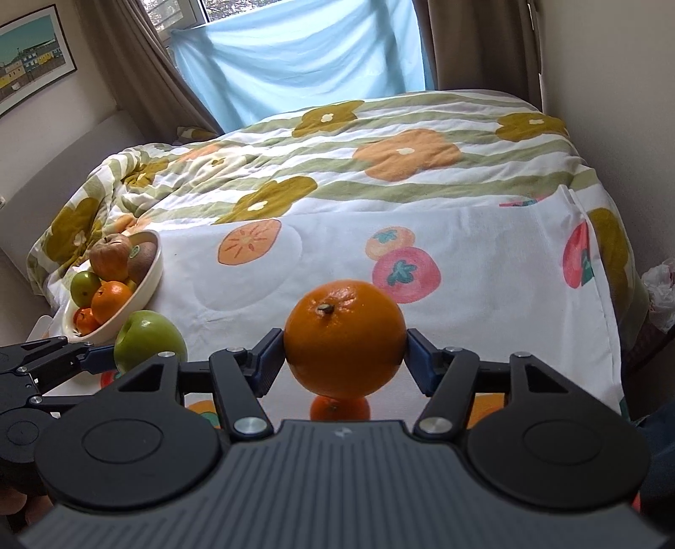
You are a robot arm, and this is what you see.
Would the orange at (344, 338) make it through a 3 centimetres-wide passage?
no

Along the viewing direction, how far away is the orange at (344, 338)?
It's 0.117 metres away.

